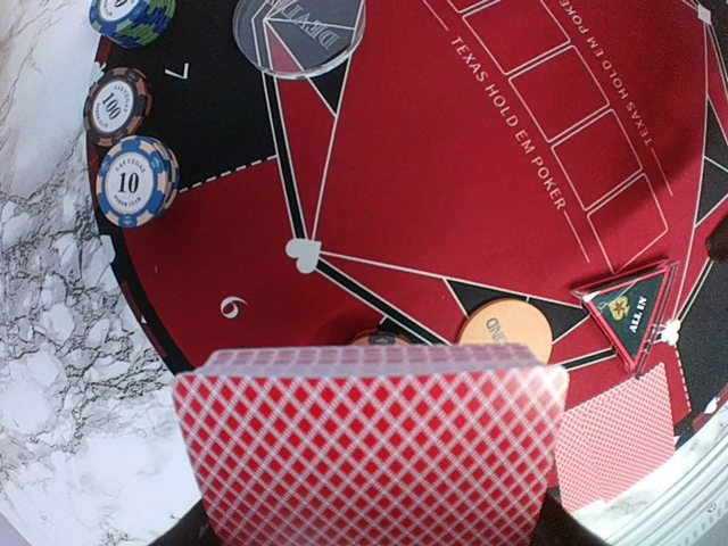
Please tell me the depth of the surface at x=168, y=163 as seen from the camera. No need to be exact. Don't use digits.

One hundred fifty millimetres.

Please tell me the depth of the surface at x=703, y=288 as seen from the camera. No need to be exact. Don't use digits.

One hundred seventy-one millimetres.

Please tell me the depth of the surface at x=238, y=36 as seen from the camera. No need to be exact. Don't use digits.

One hundred forty-two millimetres.

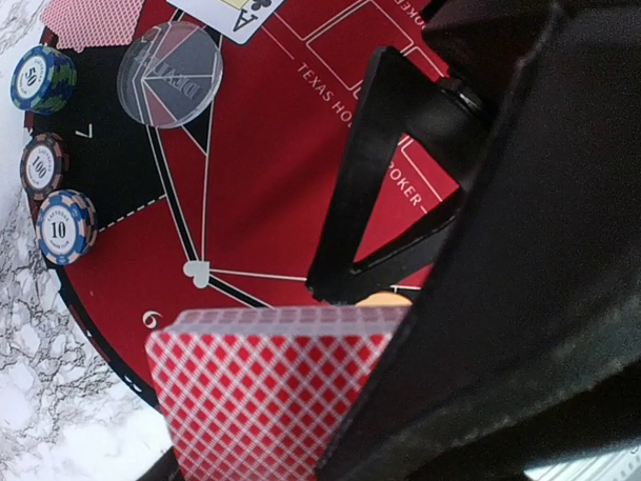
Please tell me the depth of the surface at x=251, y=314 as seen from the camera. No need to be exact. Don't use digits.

Sixty-four millimetres.

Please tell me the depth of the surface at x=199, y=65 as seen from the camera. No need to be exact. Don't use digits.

One hundred sixty-three millimetres.

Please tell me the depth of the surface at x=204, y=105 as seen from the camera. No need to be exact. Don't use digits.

One hundred sixty-nine millimetres.

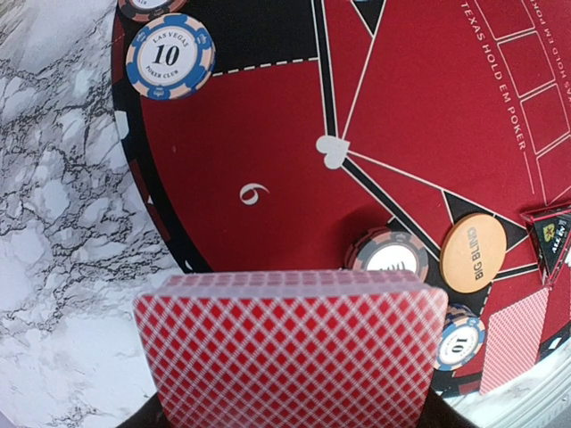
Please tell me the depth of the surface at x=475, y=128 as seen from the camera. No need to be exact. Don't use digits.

One hundred thirty-nine millimetres.

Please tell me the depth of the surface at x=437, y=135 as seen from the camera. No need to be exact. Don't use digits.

One hundred thirty-nine millimetres.

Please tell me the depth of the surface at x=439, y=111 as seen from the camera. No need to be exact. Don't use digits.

One hundred thirty-seven millimetres.

